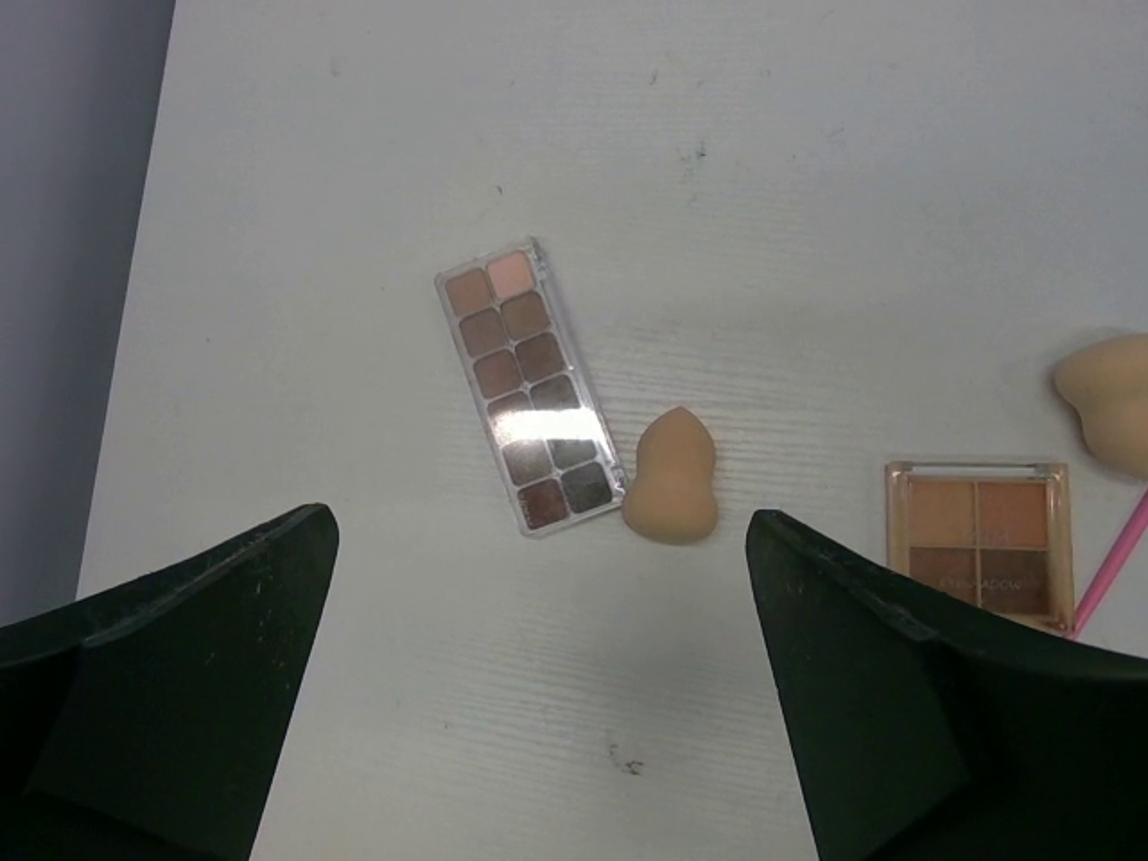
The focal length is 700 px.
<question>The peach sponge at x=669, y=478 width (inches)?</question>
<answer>1.3</answer>
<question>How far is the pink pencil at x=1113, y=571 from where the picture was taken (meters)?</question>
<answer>0.274</answer>
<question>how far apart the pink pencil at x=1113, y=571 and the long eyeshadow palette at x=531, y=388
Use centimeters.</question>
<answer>24.7</answer>
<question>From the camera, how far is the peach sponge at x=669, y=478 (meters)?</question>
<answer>0.277</answer>
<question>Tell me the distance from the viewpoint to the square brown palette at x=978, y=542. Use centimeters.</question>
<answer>27.8</answer>
